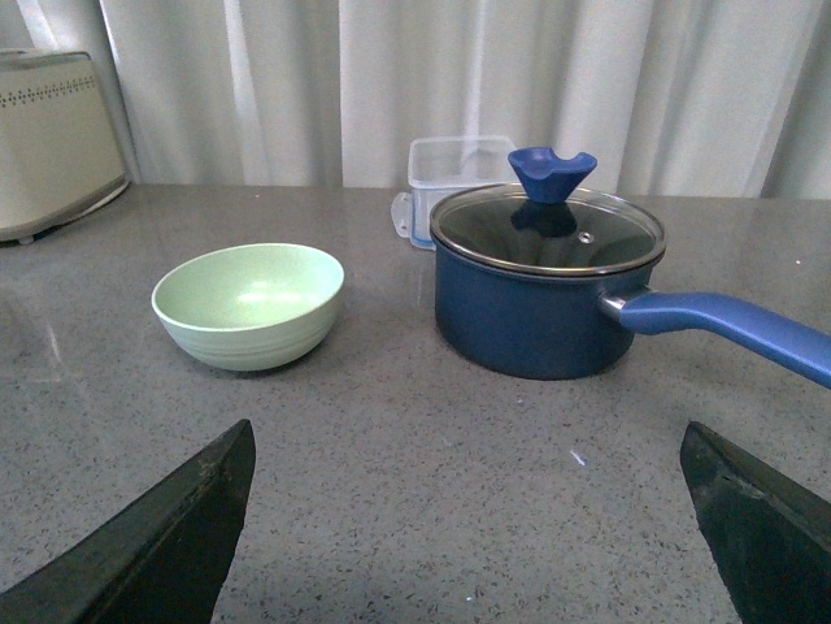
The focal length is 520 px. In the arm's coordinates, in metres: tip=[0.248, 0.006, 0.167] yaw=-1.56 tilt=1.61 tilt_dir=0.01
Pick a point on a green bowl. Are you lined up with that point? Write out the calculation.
Green bowl: pixel (248, 306)
Where the gripper would land if it went straight down: below the image
Error right in the image ≈ -0.155 m
Error up in the image ≈ 0.309 m
Image right, in the arm's axes = (cos(yaw), sin(yaw)) = (cos(-1.56), sin(-1.56)) = (0.011, -1.000)
Image up, in the arm's axes = (-sin(yaw), cos(yaw)) = (1.000, 0.011)
Move = error right × image right + error up × image up = -0.155 × (0.011, -1.000) + 0.309 × (1.000, 0.011) = (0.307, 0.158) m
Goal = tip + move = (0.248, 0.006) + (0.307, 0.158) = (0.555, 0.164) m
Distance to move = √(0.307² + 0.158²) = 0.345 m
Lined up (within 0.02 m)? 0.345 ≥ 0.02, so no
